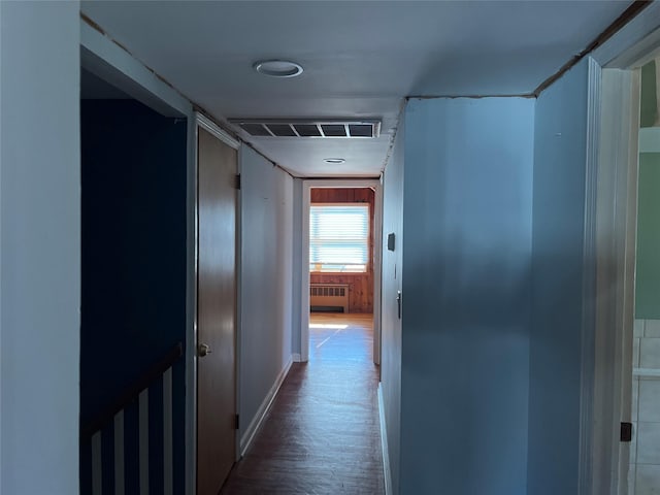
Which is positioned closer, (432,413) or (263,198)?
(432,413)

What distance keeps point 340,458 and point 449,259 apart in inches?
70.8

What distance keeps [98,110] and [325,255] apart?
607cm

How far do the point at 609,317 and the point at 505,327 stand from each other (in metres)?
0.56

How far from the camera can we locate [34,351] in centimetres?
70

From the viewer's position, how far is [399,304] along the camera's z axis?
2.12 meters

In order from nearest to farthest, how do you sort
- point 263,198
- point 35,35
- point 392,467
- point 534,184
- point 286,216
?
point 35,35, point 534,184, point 392,467, point 263,198, point 286,216

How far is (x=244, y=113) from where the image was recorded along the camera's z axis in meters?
2.19

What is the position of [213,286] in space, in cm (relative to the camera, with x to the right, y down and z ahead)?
(-63, 21, 241)

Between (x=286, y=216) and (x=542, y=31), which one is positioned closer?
(x=542, y=31)

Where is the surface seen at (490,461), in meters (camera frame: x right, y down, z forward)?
(0.66, 0.88, 1.84)

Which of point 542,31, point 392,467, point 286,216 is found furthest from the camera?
point 286,216

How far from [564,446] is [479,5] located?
1363mm

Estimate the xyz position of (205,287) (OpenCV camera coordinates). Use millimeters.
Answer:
(-634, 203, 2277)

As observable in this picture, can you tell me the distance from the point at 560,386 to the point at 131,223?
74.9 inches

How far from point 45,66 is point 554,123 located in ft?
5.04

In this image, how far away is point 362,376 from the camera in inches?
178

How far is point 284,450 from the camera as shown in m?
3.06

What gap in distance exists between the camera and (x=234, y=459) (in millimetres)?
2861

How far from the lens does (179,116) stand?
202 centimetres

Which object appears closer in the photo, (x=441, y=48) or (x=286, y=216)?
(x=441, y=48)

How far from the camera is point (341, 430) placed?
3338 mm

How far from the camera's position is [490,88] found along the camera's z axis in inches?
67.4
